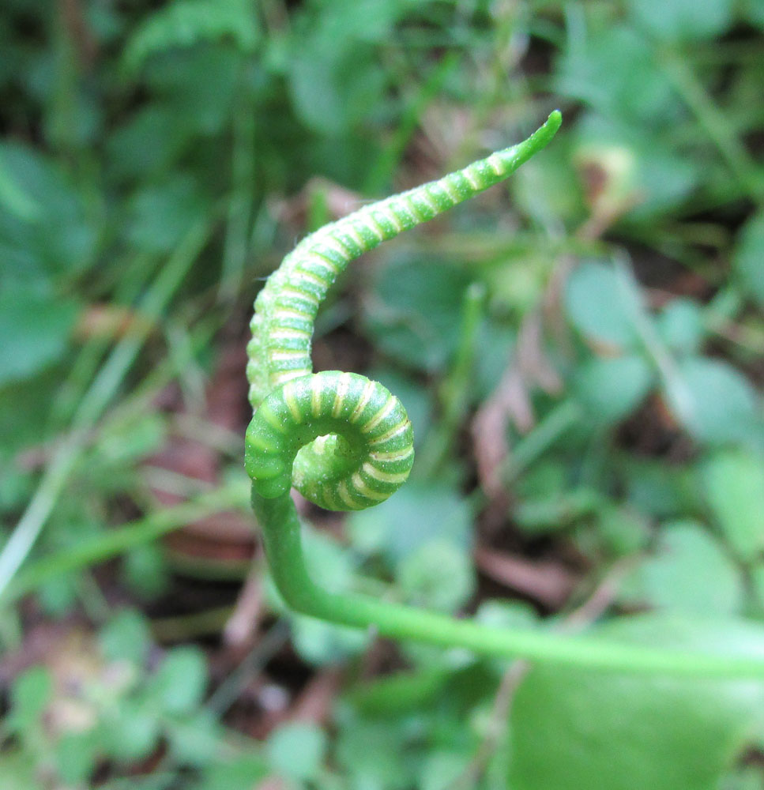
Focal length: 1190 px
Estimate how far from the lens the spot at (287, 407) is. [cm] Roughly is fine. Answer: 6
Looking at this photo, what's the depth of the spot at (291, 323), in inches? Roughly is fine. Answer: 3
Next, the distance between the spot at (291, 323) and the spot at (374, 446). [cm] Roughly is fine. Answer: 1
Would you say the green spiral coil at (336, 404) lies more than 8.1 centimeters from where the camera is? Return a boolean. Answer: false
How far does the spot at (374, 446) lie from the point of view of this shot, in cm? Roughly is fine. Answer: 7
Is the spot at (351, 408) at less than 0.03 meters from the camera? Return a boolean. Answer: false
